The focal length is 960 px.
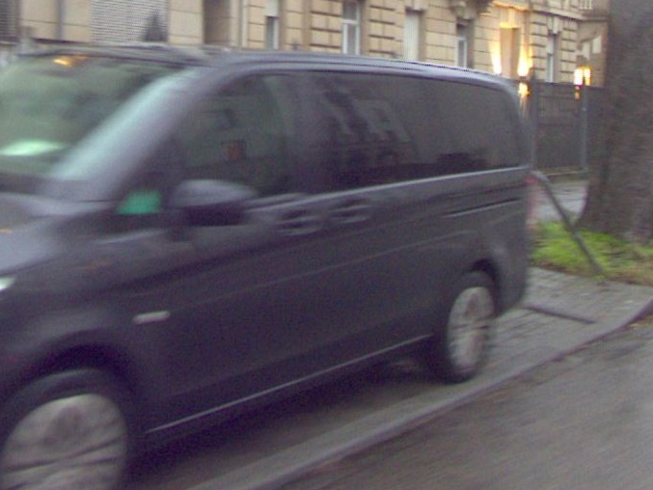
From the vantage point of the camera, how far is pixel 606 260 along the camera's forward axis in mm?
9333

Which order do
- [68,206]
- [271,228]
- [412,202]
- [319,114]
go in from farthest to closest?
[412,202] > [319,114] > [271,228] > [68,206]

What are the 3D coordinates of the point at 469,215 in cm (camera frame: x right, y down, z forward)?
(80, -17, 574)

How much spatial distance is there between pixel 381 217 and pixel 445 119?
0.83 metres

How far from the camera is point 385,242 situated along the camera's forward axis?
509 cm

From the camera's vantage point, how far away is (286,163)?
179 inches

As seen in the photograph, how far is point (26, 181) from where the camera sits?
3.59 m

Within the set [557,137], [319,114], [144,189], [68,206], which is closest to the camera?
[68,206]

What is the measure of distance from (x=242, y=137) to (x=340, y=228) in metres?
0.64

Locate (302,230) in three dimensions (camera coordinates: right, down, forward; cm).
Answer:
(-11, -6, 436)

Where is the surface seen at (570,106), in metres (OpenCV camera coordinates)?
(4.87, -2.74, 20.41)

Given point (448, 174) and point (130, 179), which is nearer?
point (130, 179)

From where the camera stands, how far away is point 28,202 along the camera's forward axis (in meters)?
3.41

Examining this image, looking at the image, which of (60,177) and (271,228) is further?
(271,228)

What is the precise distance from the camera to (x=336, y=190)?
4.72m

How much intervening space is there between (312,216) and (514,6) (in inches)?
1128

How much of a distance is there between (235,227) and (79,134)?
171 centimetres

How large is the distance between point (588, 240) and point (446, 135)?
4898 millimetres

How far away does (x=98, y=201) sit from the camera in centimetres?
344

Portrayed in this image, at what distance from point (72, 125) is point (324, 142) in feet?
5.59

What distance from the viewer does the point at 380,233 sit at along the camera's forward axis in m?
5.04

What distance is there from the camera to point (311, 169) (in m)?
4.53

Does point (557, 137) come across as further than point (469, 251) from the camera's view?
Yes
